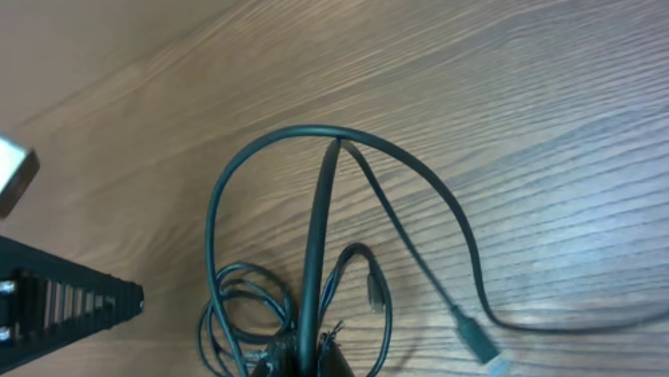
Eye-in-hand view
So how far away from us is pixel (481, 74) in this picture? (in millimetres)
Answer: 358 millimetres, roughly.
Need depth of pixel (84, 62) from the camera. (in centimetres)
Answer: It's roughly 59.7 centimetres from the lens.
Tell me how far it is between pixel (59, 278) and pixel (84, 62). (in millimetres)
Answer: Somewhere around 492 millimetres.
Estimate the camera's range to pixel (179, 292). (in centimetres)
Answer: Roughly 46.8 centimetres from the viewpoint.
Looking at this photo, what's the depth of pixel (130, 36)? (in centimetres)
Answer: I'd estimate 55.7 centimetres.
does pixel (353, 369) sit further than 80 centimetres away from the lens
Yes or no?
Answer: no
